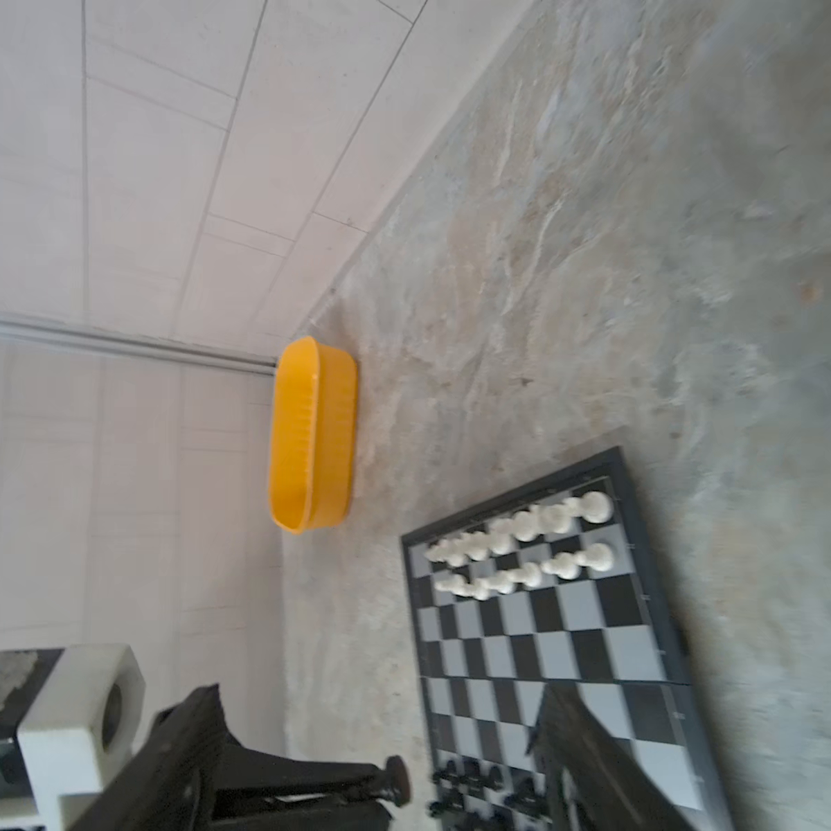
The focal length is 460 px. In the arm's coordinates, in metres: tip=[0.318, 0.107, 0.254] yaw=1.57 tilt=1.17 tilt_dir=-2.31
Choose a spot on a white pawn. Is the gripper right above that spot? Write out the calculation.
White pawn: at (598, 506)
Spot straight below the gripper: (823, 620)
Gap right in the image ≈ -0.090 m
Gap up in the image ≈ 0.054 m
Image right, in the arm's axes = (cos(yaw), sin(yaw)) = (cos(1.57), sin(1.57)) = (0.001, 1.000)
Image up, in the arm's axes = (-sin(yaw), cos(yaw)) = (-1.000, 0.001)
Move = gap right * image right + gap up * image up = -0.090 * (0.001, 1.000) + 0.054 * (-1.000, 0.001) = (-0.054, -0.090) m
Goal = tip + move = (0.318, 0.107) + (-0.054, -0.090) = (0.264, 0.017) m
Distance to move = sqrt((-0.054)^2 + (-0.090)^2) = 0.105 m
Lined up (within 0.02 m)? 0.105 >= 0.02, so no
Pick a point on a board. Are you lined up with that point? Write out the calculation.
Board: at (589, 630)
Spot straight below the gripper: (823, 620)
Gap right in the image ≈ -0.109 m
Gap up in the image ≈ -0.017 m
Image right, in the arm's axes = (cos(yaw), sin(yaw)) = (cos(1.57), sin(1.57)) = (0.001, 1.000)
Image up, in the arm's axes = (-sin(yaw), cos(yaw)) = (-1.000, 0.001)
Move = gap right * image right + gap up * image up = -0.109 * (0.001, 1.000) + (-0.017) * (-1.000, 0.001) = (0.017, -0.109) m
Goal = tip + move = (0.318, 0.107) + (0.017, -0.109) = (0.335, -0.002) m
Distance to move = sqrt(0.017^2 + (-0.109)^2) = 0.110 m
Lined up (within 0.02 m)? 0.110 >= 0.02, so no
